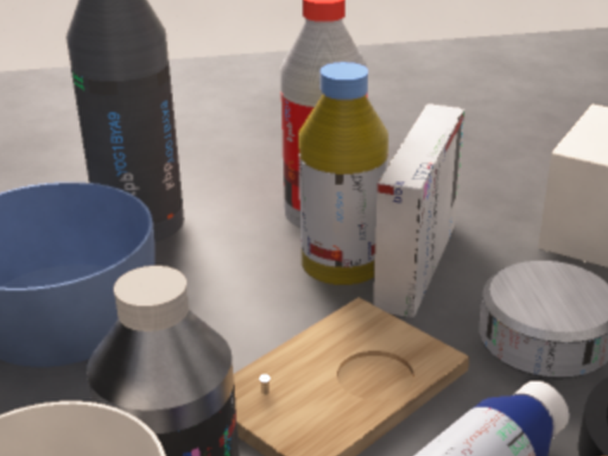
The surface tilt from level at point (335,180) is 90 deg.
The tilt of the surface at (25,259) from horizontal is 71 deg.
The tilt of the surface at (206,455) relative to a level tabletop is 90 deg.
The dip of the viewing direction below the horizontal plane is 30 deg.
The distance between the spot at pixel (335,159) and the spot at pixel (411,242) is 72 mm.
